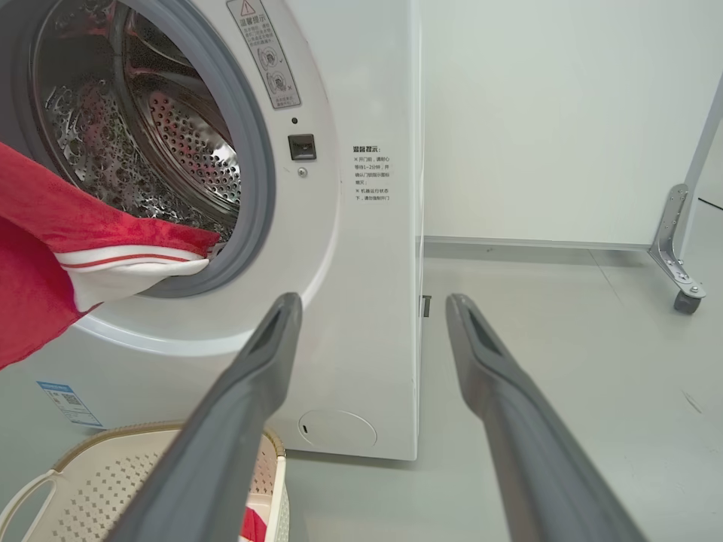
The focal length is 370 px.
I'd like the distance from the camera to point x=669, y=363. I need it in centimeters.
63.6 centimeters.
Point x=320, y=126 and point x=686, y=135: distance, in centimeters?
79.9 centimeters.
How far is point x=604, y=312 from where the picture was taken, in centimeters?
77.2 centimeters.
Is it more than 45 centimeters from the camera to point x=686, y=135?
Yes.
